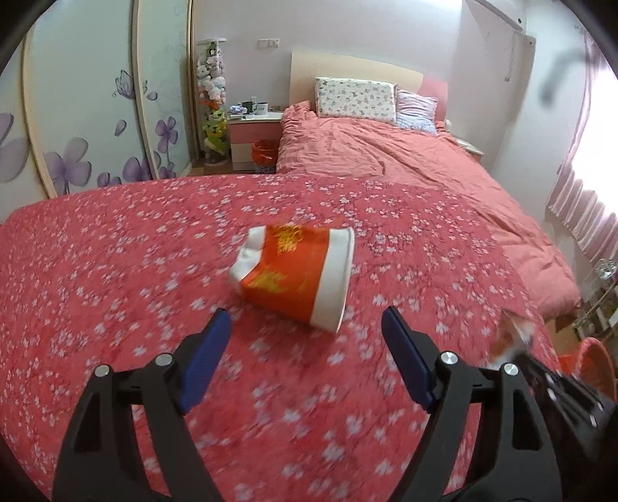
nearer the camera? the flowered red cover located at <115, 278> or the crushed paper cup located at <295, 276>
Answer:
crushed paper cup
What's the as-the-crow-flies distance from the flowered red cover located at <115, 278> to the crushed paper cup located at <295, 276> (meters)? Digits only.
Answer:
0.180
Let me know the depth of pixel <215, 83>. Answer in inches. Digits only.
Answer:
55.5
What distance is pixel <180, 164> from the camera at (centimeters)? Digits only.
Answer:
164.7
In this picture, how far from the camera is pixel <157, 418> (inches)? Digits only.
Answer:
1.8
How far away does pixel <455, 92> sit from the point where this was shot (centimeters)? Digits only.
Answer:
159.0
